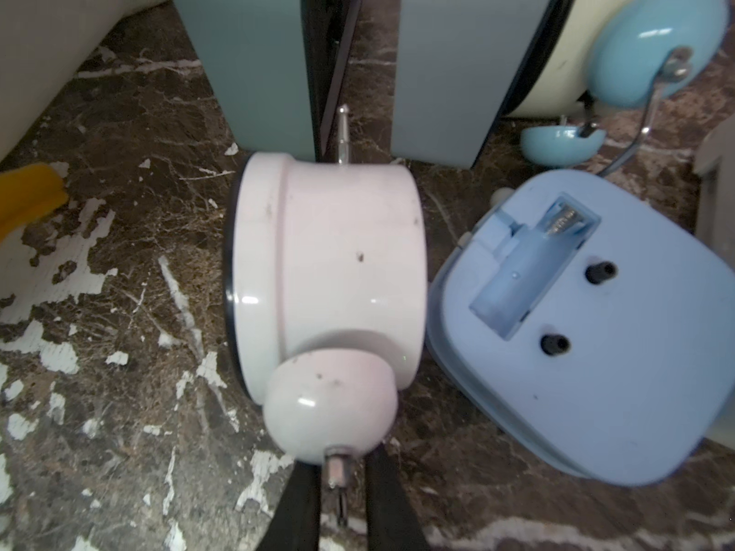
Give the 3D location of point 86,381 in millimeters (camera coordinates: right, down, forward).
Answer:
(-140, 49, 141)

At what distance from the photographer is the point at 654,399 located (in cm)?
10.6

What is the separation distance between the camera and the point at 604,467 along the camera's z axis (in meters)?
0.102

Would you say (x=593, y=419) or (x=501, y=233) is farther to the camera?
(x=501, y=233)

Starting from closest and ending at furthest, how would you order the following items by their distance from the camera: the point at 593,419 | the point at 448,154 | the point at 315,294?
the point at 315,294 → the point at 593,419 → the point at 448,154

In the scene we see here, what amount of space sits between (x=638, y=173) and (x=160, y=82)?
28.1 centimetres

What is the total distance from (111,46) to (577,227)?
0.965 feet

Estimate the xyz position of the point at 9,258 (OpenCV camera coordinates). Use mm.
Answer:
(-202, -9, 156)

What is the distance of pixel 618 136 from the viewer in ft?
0.587

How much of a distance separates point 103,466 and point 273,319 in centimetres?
13.6

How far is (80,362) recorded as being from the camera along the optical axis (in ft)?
0.469

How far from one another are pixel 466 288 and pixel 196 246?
0.447 feet

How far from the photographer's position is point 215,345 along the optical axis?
146 mm

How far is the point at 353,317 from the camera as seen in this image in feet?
0.254

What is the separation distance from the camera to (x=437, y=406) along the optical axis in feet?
0.466

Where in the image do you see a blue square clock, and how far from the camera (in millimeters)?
[594,334], 111 millimeters

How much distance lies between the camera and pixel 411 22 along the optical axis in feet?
0.318

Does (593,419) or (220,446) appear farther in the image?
(220,446)
